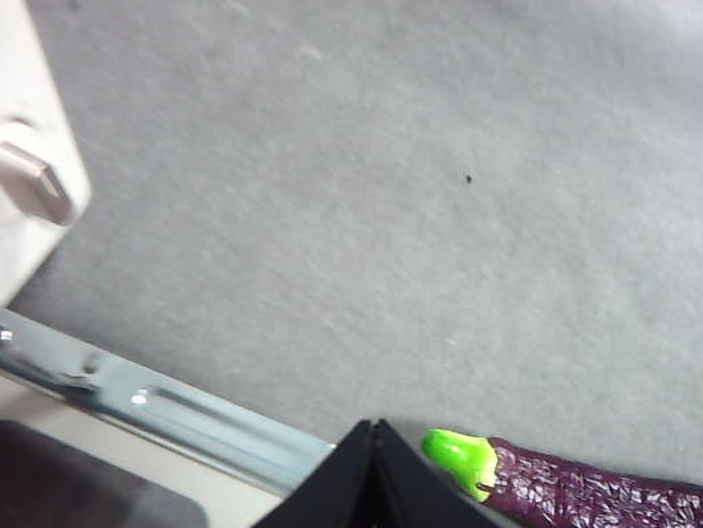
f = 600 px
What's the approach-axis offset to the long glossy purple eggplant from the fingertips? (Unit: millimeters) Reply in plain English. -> 94 millimetres.
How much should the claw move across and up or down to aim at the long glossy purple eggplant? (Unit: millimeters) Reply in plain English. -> Adjust 83 millimetres right and 83 millimetres down.
